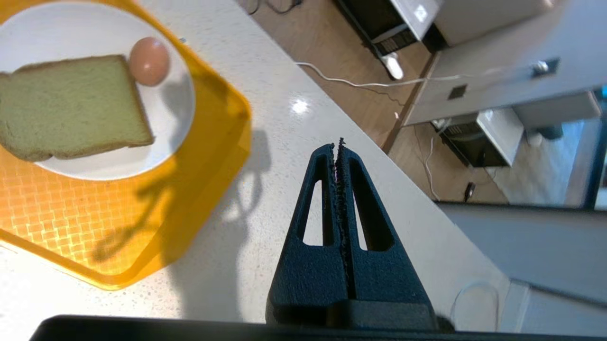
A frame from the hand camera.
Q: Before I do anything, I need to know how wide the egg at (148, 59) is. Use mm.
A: 44
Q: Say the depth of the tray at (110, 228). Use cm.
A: 36.5
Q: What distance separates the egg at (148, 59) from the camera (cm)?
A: 34.9
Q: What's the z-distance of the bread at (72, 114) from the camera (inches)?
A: 12.9
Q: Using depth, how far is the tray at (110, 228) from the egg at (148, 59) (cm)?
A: 20.7
